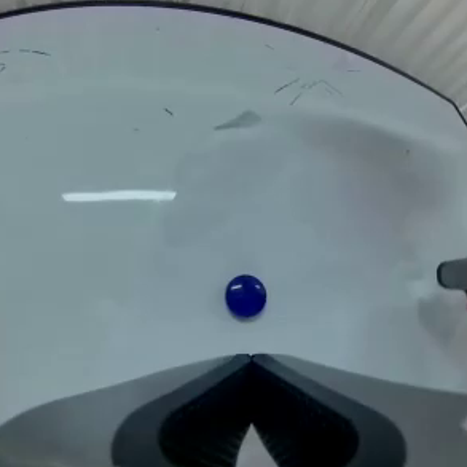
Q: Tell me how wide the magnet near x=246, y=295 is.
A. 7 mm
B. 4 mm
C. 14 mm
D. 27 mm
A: D. 27 mm
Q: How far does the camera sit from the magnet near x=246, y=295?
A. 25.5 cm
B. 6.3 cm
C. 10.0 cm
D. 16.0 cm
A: D. 16.0 cm
